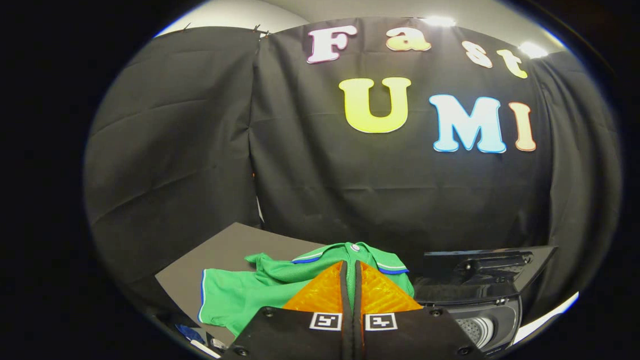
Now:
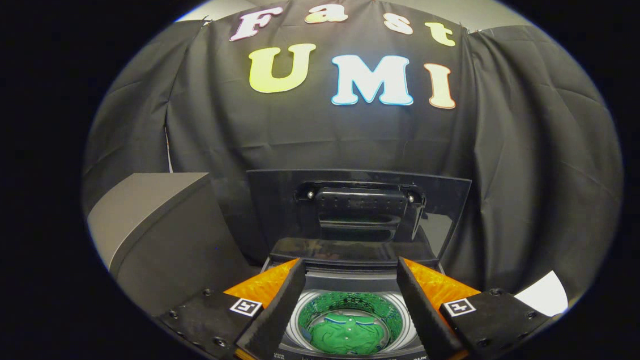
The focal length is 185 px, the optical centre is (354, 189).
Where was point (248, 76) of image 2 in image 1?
[343, 111]
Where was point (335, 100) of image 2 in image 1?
[437, 146]
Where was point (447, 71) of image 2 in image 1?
[527, 109]
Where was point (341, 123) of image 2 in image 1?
[442, 170]
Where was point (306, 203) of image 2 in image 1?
[461, 271]
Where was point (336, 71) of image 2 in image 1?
[435, 113]
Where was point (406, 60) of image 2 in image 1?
[497, 103]
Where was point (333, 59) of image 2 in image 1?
[430, 99]
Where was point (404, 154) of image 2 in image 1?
[493, 198]
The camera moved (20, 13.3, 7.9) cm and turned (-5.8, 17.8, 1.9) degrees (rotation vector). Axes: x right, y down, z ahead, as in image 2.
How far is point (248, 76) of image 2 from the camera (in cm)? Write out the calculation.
In image 1: (343, 111)
Lens distortion: too large to triangulate
Depth ≈ 58.9 cm
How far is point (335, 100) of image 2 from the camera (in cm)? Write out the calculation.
In image 1: (437, 146)
Lens distortion: too large to triangulate
Depth ≈ 70.0 cm
